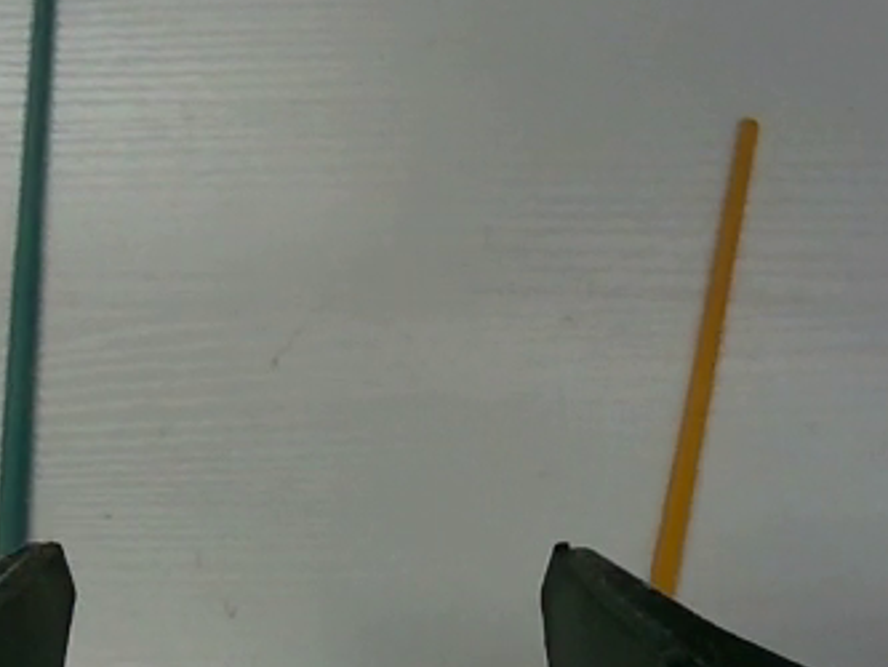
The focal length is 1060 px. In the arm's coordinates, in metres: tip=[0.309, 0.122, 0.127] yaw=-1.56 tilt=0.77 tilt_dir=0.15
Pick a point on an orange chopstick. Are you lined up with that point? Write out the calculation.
Orange chopstick: pixel (708, 358)
Spot straight below the gripper: (375, 457)
Offset right in the image ≈ 0.082 m
Offset up in the image ≈ 0.026 m
Image right, in the arm's axes = (cos(yaw), sin(yaw)) = (cos(-1.56), sin(-1.56)) = (0.011, -1.000)
Image up, in the arm's axes = (-sin(yaw), cos(yaw)) = (1.000, 0.011)
Move = offset right * image right + offset up * image up = 0.082 * (0.011, -1.000) + 0.026 * (1.000, 0.011) = (0.027, -0.082) m
Goal = tip + move = (0.309, 0.122) + (0.027, -0.082) = (0.336, 0.040) m
Distance to move = sqrt(0.027^2 + (-0.082)^2) = 0.086 m
Lined up (within 0.02 m)? 0.086 >= 0.02, so no
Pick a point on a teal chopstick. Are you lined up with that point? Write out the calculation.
Teal chopstick: pixel (22, 241)
Spot straight below the gripper: (375, 457)
Offset right in the image ≈ -0.093 m
Offset up in the image ≈ 0.057 m
Image right, in the arm's axes = (cos(yaw), sin(yaw)) = (cos(-1.56), sin(-1.56)) = (0.011, -1.000)
Image up, in the arm's axes = (-sin(yaw), cos(yaw)) = (1.000, 0.011)
Move = offset right * image right + offset up * image up = -0.093 * (0.011, -1.000) + 0.057 * (1.000, 0.011) = (0.056, 0.094) m
Goal = tip + move = (0.309, 0.122) + (0.056, 0.094) = (0.365, 0.216) m
Distance to move = sqrt(0.056^2 + 0.094^2) = 0.109 m
Lined up (within 0.02 m)? 0.109 >= 0.02, so no
